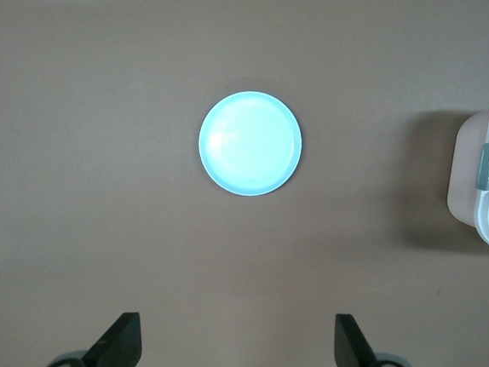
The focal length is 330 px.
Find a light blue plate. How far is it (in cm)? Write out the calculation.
Pixel: (250, 132)
Edge pixels: (250, 91), (250, 195)
Span in the image = 195 - 91 = 104 px
True span: about 18.6 cm
Depth = focal length * true span / span in the image = 330 * 18.6 / 104 = 59.0 cm
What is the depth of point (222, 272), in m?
0.65
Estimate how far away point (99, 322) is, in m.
0.68
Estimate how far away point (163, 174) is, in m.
0.63
